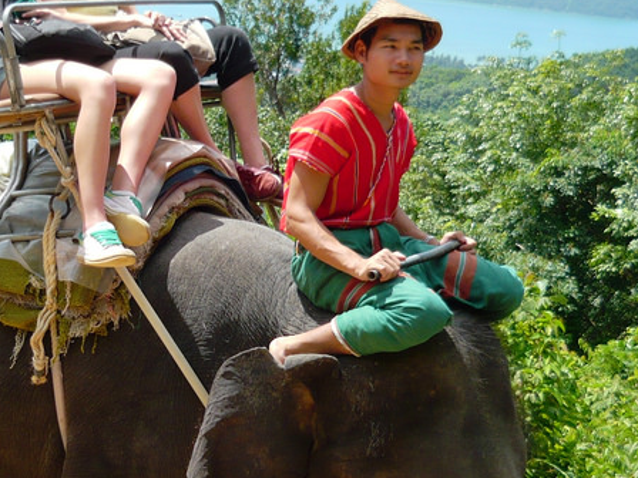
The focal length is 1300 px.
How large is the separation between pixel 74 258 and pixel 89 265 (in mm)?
77

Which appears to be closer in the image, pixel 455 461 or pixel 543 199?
pixel 455 461

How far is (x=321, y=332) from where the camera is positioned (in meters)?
3.04

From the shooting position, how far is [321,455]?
3081 millimetres

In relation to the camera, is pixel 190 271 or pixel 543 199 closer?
pixel 190 271

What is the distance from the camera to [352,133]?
3.19 metres

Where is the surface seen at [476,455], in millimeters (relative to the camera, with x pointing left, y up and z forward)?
(-355, -494, 2993)

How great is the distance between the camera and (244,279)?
340 cm

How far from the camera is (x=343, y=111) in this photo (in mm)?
3200

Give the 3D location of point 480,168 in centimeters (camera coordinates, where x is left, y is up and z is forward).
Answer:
(-223, 98, 1849)

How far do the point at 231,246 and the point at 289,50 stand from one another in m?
28.2

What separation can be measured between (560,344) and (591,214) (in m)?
9.29

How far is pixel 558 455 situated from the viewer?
22.6ft

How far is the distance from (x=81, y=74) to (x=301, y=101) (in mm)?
23113

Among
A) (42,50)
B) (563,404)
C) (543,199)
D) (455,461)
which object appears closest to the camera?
(455,461)

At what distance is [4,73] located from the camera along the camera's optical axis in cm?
372

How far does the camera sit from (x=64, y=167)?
11.8 feet

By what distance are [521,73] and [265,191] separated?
16433 millimetres

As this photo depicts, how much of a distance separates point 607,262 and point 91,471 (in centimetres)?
1255

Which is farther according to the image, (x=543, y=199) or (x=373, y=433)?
(x=543, y=199)

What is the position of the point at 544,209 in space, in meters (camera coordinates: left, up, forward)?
(-2.83, 0.36, 16.83)

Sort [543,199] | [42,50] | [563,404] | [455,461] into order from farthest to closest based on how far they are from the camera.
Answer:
1. [543,199]
2. [563,404]
3. [42,50]
4. [455,461]

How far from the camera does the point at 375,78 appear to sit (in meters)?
3.22
